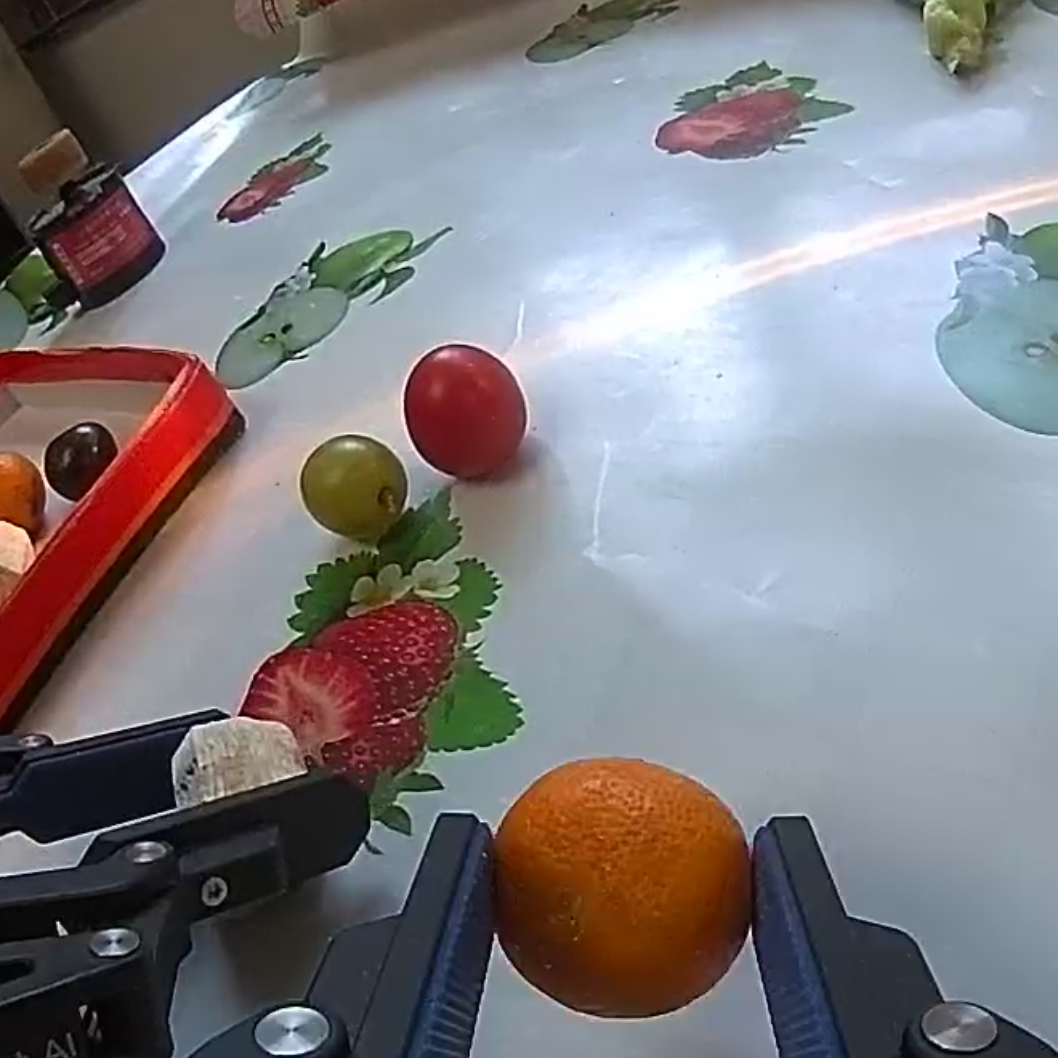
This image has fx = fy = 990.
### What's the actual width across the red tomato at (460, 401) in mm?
30 millimeters

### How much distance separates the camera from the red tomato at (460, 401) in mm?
231 millimeters

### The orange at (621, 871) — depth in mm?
112 millimeters

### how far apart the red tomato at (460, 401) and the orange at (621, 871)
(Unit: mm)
147 millimeters

